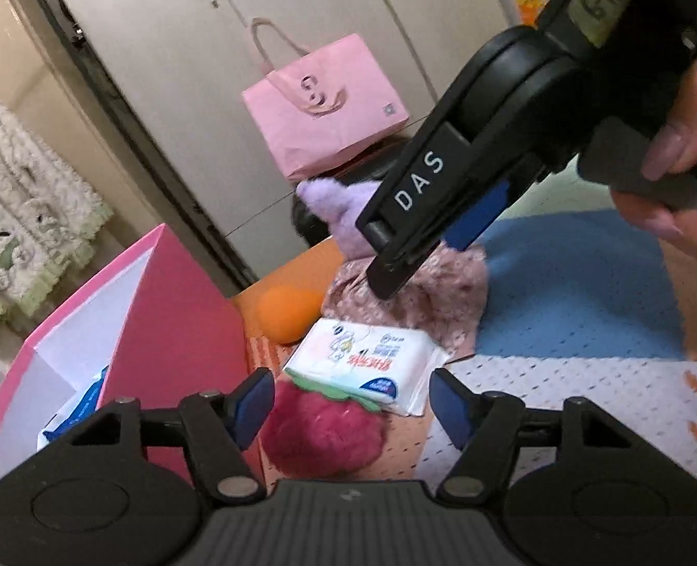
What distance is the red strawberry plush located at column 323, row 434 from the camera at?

Looks like 15.8 cm.

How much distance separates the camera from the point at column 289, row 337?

The point at column 289, row 337 sits about 25.4 cm away.

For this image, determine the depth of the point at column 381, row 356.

I'd estimate 19.2 cm.

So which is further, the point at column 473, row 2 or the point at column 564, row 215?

Probably the point at column 473, row 2.

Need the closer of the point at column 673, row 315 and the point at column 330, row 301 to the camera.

It's the point at column 673, row 315.

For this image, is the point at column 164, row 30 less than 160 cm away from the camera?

yes

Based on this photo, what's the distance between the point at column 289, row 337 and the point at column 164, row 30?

~88.6 cm

